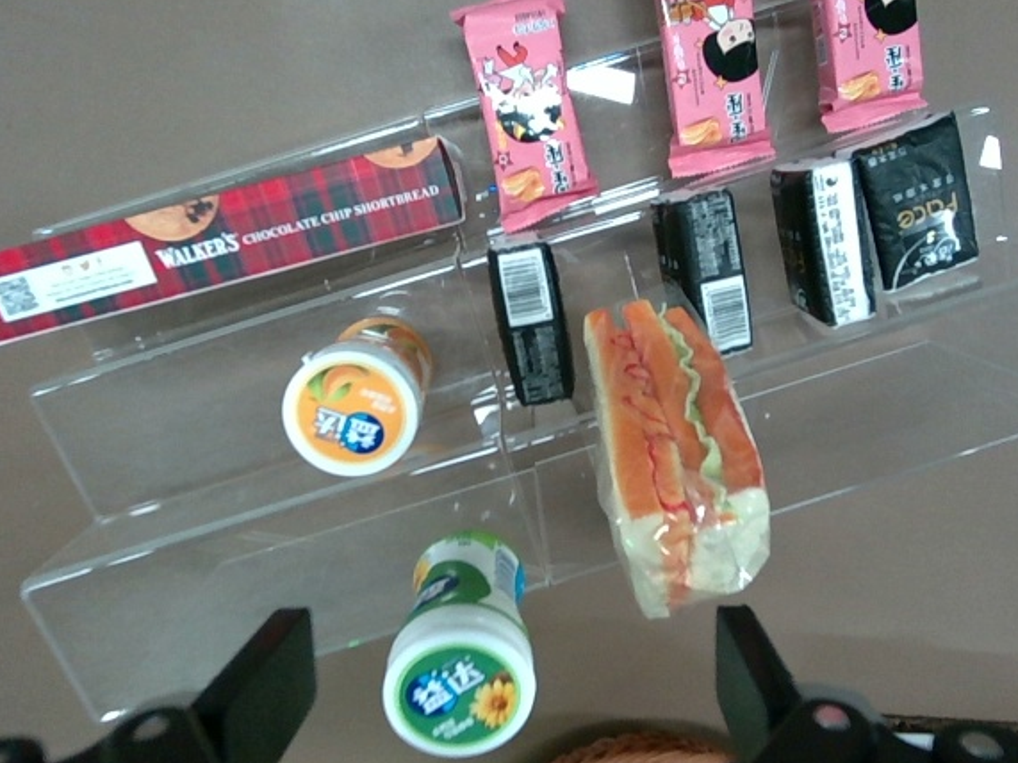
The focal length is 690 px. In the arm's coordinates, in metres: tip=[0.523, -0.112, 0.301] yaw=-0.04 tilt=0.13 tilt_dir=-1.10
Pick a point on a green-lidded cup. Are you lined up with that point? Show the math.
Green-lidded cup: pixel (460, 669)
Going straight down, the gripper lands at: (521, 407)
Offset right in the image ≈ -0.024 m
Offset up in the image ≈ -0.071 m
Image right, in the arm's axes = (cos(yaw), sin(yaw)) = (cos(-0.04), sin(-0.04)) = (0.999, -0.040)
Image up, in the arm's axes = (-sin(yaw), cos(yaw)) = (0.040, 0.999)
Move = offset right · image right + offset up · image up = -0.024 · (0.999, -0.040) + (-0.071) · (0.040, 0.999) = (-0.027, -0.070) m
New position = tip + move = (0.523, -0.112) + (-0.027, -0.070) = (0.496, -0.182) m
Distance to move = √((-0.027)² + (-0.070)²) = 0.075 m
Lined up (within 0.02 m)? 0.075 ≥ 0.02, so no
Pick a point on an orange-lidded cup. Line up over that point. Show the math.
Orange-lidded cup: pixel (355, 409)
Going straight down, the gripper lands at: (521, 407)
Offset right in the image ≈ -0.068 m
Offset up in the image ≈ 0.011 m
Image right, in the arm's axes = (cos(yaw), sin(yaw)) = (cos(-0.04), sin(-0.04)) = (0.999, -0.040)
Image up, in the arm's axes = (-sin(yaw), cos(yaw)) = (0.040, 0.999)
Move = offset right · image right + offset up · image up = -0.068 · (0.999, -0.040) + 0.011 · (0.040, 0.999) = (-0.067, 0.014) m
New position = tip + move = (0.523, -0.112) + (-0.067, 0.014) = (0.456, -0.098) m
Distance to move = √((-0.067)² + 0.014²) = 0.068 m
Lined up already (within 0.02 m)? 0.068 ≥ 0.02, so no
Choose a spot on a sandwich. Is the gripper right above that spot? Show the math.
Sandwich: pixel (673, 455)
Going straight down, the gripper lands at: (521, 407)
Offset right in the image ≈ 0.051 m
Offset up in the image ≈ 0.007 m (measured parallel to the ground, though from here the point appears below the landing spot)
Image right, in the arm's axes = (cos(yaw), sin(yaw)) = (cos(-0.04), sin(-0.04)) = (0.999, -0.040)
Image up, in the arm's axes = (-sin(yaw), cos(yaw)) = (0.040, 0.999)
Move = offset right · image right + offset up · image up = 0.051 · (0.999, -0.040) + 0.007 · (0.040, 0.999) = (0.051, 0.005) m
New position = tip + move = (0.523, -0.112) + (0.051, 0.005) = (0.574, -0.107) m
Distance to move = √(0.051² + 0.005²) = 0.051 m
Lined up (within 0.02 m)? 0.051 ≥ 0.02, so no
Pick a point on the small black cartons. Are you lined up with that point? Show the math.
Small black cartons: pixel (708, 268)
Going straight down, the gripper lands at: (521, 407)
Offset right in the image ≈ 0.086 m
Offset up in the image ≈ 0.060 m
Image right, in the arm's axes = (cos(yaw), sin(yaw)) = (cos(-0.04), sin(-0.04)) = (0.999, -0.040)
Image up, in the arm's axes = (-sin(yaw), cos(yaw)) = (0.040, 0.999)
Move = offset right · image right + offset up · image up = 0.086 · (0.999, -0.040) + 0.060 · (0.040, 0.999) = (0.088, 0.057) m
New position = tip + move = (0.523, -0.112) + (0.088, 0.057) = (0.611, -0.055) m
Distance to move = √(0.088² + 0.057²) = 0.105 m
Lined up (within 0.02 m)? 0.105 ≥ 0.02, so no
